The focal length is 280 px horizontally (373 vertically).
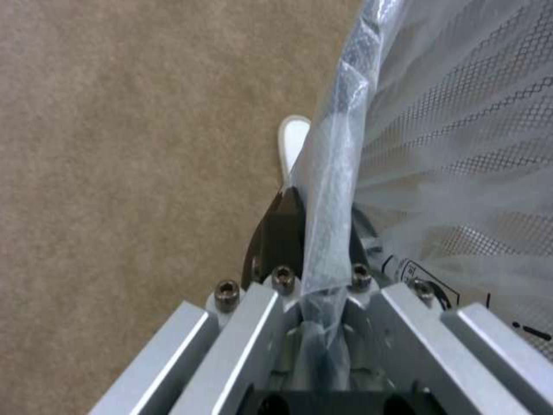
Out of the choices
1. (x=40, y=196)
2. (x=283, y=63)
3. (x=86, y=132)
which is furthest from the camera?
(x=283, y=63)

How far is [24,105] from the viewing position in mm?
386

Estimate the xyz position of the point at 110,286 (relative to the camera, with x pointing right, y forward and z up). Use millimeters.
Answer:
(-208, 348, -72)

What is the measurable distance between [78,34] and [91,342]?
0.36 m

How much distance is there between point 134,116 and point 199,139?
0.10 meters

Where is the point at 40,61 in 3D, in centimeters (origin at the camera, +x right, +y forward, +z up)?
(-35.2, 41.2, 16.6)

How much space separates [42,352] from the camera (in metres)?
0.31

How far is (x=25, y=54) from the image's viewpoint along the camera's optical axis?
40.9 cm

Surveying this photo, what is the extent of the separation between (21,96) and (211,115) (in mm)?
262

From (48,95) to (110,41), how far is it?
114 millimetres

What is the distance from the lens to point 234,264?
0.40m

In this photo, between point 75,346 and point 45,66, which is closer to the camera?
point 75,346

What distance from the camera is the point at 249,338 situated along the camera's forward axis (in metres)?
0.07

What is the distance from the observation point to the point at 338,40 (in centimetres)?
59.6

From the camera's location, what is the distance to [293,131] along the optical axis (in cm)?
47.6

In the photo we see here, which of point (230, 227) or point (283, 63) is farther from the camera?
point (283, 63)

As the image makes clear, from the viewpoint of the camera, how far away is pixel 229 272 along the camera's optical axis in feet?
1.29

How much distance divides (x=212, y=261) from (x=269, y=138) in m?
0.19

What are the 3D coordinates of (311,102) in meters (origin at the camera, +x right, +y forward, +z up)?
(0.067, 0.526, 0.152)

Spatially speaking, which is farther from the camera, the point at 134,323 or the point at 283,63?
the point at 283,63

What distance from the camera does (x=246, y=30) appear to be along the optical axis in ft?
1.76

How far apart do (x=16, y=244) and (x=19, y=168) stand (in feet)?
0.26

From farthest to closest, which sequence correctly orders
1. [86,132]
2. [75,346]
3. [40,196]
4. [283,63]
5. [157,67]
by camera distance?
[283,63] → [157,67] → [86,132] → [40,196] → [75,346]
